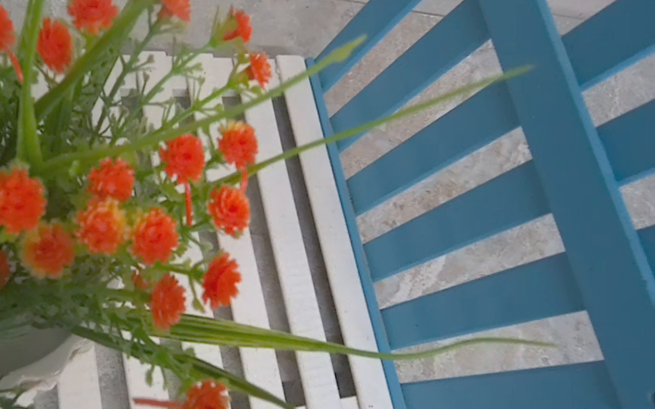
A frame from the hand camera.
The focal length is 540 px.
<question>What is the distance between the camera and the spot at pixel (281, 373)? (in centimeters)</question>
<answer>Roughly 28.0 cm from the viewpoint.</answer>
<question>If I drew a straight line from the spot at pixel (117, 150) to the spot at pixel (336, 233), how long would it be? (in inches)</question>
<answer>Just about 9.1 in.</answer>
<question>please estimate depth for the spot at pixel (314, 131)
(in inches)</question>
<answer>13.2 in.</answer>
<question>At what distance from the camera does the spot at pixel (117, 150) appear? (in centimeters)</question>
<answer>Maybe 9.7 cm.</answer>
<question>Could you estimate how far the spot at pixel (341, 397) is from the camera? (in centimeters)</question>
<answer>The spot at pixel (341, 397) sits about 29.6 cm away.</answer>
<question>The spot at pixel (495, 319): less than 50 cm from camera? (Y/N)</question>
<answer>Y.</answer>
